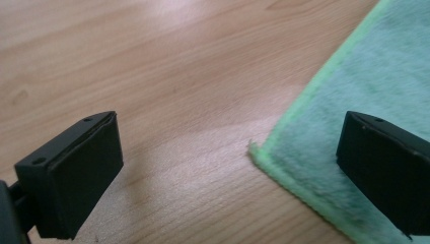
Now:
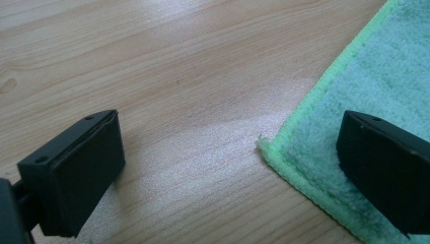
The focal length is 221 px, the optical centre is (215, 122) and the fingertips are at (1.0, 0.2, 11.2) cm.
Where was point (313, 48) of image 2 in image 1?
[302, 56]
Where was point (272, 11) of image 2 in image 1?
[263, 22]
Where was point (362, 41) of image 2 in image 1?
[347, 49]
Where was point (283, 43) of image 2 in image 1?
[273, 51]
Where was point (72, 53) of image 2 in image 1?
[78, 65]
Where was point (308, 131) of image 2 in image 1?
[296, 134]
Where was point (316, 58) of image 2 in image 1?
[304, 66]
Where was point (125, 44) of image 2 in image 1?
[126, 55]
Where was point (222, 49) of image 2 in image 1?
[216, 59]
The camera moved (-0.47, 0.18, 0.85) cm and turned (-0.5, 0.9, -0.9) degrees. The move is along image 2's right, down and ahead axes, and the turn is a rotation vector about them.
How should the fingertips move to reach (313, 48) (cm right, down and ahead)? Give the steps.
In image 1: (302, 56)
Lens distortion: small
With the camera's turn undone = (302, 56) rotated by (0.5, -0.9, 0.9) degrees = (299, 56)
Parallax in x = 299 − 313 = -14 px
Pixels from centre = 299 − 215 = 84 px
Depth = (focal length × move right − pixels from centre × move ahead) ÷ parallax = (221 × (-0.47) − 84 × 0.85) ÷ (-14) = (-103.87 − 71.4) ÷ (-14) = -175.27 ÷ (-14) = 12.5 cm
Right of the camera = (x − centre x) × depth ÷ focal length = (313 − 215) × 12.5 ÷ 221 = 5.5 cm
Down from the camera = (y − centre y) × depth ÷ focal length = (48 − 122) × 12.5 ÷ 221 = -4.2 cm
Offset = (right, down, depth) − fingertips = (5.5, -4.2, 12.5) − (1.0, 0.2, 11.2) = (4.5, -4.4, 1.3) cm
Is that point where the fingertips would close? no
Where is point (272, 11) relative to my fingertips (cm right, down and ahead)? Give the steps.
In image 1: (263, 22)
Lens distortion: small
With the camera's turn undone = (263, 22) rotated by (0.5, -0.9, 0.9) degrees = (261, 21)
Parallax in x = 261 − 272 = -11 px
Pixels from centre = 261 − 215 = 46 px
Depth = (focal length × move right − pixels from centre × move ahead) ÷ parallax = (221 × (-0.47) − 46 × 0.85) ÷ (-11) = (-103.87 − 39.1) ÷ (-11) = -142.97 ÷ (-11) = 13.0 cm
Right of the camera = (x − centre x) × depth ÷ focal length = (272 − 215) × 13.0 ÷ 221 = 3.4 cm
Down from the camera = (y − centre y) × depth ÷ focal length = (11 − 122) × 13.0 ÷ 221 = -6.5 cm
Offset = (right, down, depth) − fingertips = (3.4, -6.5, 13.0) − (1.0, 0.2, 11.2) = (2.4, -6.7, 1.8) cm
Is that point where the fingertips would close? no
